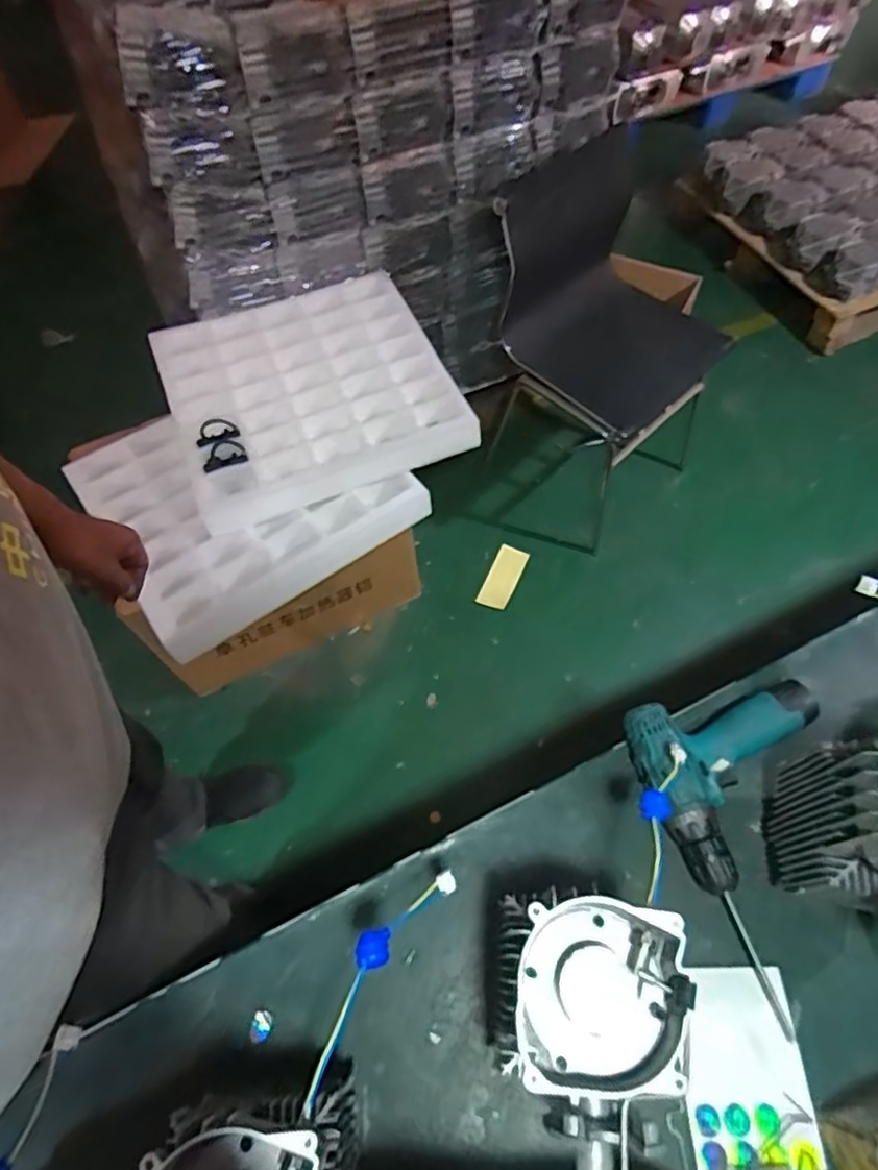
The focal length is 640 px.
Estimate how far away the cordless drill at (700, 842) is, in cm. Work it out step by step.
Opposite edges: (803, 685), (780, 1026)
True size ≈ 33.5 cm
Apparent size = √((803 − 780)² + (1026 − 685)²) = 342 px
Depth = focal length × true size / apparent size = 640 × 33.5 / 342 = 62.7 cm
